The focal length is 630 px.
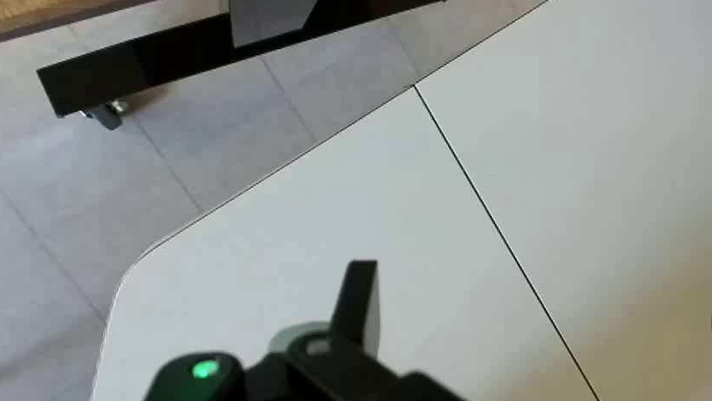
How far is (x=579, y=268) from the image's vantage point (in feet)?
1.555

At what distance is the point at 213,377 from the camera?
0.355 feet

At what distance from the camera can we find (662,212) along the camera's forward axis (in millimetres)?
482

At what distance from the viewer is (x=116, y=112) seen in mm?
1142

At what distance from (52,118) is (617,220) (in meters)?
1.018

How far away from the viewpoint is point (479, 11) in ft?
4.146

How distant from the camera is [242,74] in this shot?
1.204 metres

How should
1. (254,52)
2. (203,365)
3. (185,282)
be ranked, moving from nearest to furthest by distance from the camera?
(203,365)
(185,282)
(254,52)

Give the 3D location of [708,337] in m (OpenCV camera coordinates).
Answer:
(0.298, 0.116, 0.500)

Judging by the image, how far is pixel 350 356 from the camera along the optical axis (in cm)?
11.4

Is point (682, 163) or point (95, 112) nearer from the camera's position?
point (682, 163)

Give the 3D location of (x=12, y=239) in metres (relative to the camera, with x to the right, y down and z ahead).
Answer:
(-0.590, 0.069, 1.179)

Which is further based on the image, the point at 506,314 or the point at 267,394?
the point at 506,314

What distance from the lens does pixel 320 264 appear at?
0.442 meters

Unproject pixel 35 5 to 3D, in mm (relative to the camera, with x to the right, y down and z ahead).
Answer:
(-181, -111, 388)

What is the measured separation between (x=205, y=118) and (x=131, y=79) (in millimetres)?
175

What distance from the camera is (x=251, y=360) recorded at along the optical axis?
1.450 feet

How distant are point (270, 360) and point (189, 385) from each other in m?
0.020

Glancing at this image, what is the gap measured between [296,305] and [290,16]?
1.596ft

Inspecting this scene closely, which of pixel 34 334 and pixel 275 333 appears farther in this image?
pixel 34 334

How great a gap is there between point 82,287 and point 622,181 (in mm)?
1021

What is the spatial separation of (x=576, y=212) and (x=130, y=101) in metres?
0.930

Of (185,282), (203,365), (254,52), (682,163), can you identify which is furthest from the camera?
(254,52)
